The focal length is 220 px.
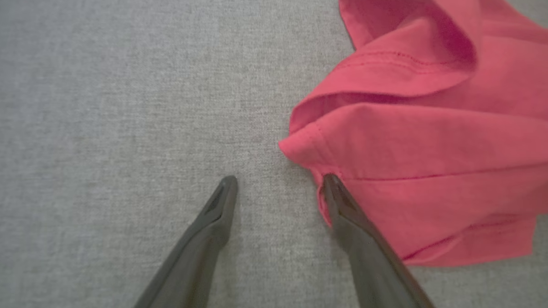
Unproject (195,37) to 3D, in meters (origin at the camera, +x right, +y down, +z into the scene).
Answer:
(-0.041, -0.062, 0.120)

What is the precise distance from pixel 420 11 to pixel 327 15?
0.055m

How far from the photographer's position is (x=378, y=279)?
59 mm

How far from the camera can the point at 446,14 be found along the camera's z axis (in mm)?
87

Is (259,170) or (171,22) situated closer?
(259,170)

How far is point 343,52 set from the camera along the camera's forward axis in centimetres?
12.7

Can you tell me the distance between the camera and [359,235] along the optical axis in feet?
0.236

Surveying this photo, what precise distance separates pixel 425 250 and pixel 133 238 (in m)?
0.121

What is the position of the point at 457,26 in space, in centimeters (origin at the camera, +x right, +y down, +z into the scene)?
(7.2, -5.1, 8.5)

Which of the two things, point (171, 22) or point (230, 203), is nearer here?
point (230, 203)

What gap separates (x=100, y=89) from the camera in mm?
105

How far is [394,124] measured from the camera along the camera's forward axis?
0.262 feet

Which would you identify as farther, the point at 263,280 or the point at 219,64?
the point at 219,64

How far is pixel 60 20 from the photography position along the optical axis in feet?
0.388

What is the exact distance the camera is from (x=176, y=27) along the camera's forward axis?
0.399 feet

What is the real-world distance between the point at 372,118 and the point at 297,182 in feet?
0.134

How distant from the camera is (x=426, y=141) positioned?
78mm

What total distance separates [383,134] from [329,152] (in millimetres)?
21

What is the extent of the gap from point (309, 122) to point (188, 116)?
56 millimetres

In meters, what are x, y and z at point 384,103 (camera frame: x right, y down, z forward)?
(0.046, -0.021, 0.092)

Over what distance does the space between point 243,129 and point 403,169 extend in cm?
7.0
